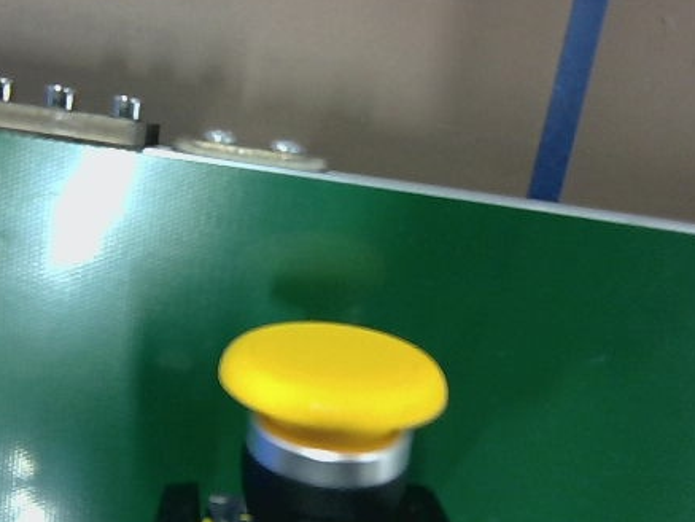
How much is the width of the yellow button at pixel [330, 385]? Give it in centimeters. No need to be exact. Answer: The span of the yellow button at pixel [330, 385] from edge to edge is 4 cm.
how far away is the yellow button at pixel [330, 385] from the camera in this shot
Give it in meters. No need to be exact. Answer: The depth of the yellow button at pixel [330, 385] is 0.13 m.
